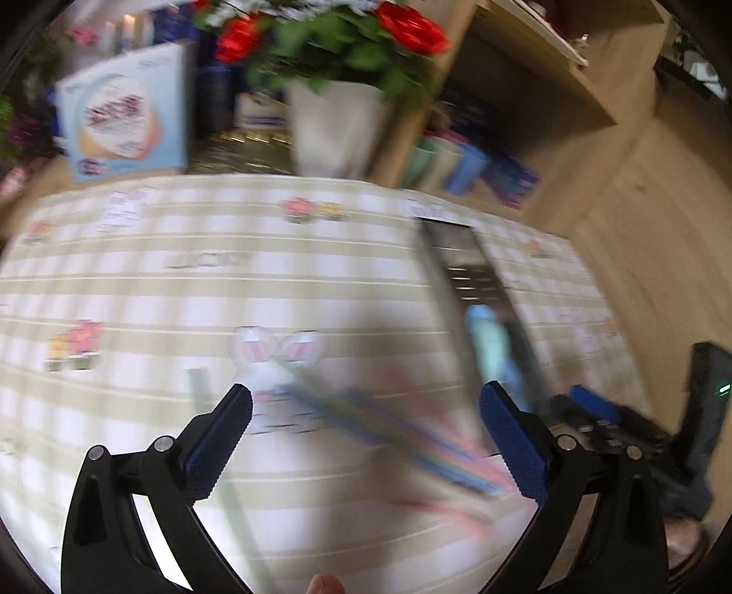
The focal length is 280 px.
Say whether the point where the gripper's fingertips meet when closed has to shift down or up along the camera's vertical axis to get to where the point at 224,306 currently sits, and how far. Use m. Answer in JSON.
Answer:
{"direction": "up", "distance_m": 0.032}

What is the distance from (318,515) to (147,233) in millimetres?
342

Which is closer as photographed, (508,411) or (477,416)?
(508,411)

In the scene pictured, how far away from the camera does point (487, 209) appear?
564mm

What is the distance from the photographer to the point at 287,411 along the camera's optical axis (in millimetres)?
203

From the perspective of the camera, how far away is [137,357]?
0.18 metres

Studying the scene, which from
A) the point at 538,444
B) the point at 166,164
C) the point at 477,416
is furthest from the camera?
the point at 166,164

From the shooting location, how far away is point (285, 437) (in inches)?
7.51

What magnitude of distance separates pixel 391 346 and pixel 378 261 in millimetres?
110

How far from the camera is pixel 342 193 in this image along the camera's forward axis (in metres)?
0.39

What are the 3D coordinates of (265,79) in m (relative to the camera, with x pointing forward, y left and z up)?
(0.246, 0.120, 0.273)

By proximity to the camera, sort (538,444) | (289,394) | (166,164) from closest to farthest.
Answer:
1. (538,444)
2. (289,394)
3. (166,164)

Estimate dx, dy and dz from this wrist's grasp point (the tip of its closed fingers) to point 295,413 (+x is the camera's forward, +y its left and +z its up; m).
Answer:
(0.073, 0.053, -0.051)

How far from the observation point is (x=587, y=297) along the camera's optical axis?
0.46 m

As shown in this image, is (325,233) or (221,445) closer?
(221,445)

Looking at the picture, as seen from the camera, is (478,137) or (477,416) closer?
(477,416)

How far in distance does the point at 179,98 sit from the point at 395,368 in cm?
49.9

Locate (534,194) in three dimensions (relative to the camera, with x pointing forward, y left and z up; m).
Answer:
(0.574, -0.428, 0.273)

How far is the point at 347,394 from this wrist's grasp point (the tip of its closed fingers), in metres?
0.10

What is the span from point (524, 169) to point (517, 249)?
0.25 meters

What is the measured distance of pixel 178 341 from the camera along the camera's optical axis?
0.673 feet

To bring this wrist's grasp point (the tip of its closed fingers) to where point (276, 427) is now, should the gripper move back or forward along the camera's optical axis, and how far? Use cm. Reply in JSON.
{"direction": "forward", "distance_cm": 6.3}

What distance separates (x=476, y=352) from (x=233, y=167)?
46.5 centimetres

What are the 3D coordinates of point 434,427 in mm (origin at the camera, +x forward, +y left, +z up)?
(226, -62, -109)

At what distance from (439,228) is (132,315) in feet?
1.21

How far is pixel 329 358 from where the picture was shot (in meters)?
0.24

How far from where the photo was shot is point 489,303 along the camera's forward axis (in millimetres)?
334
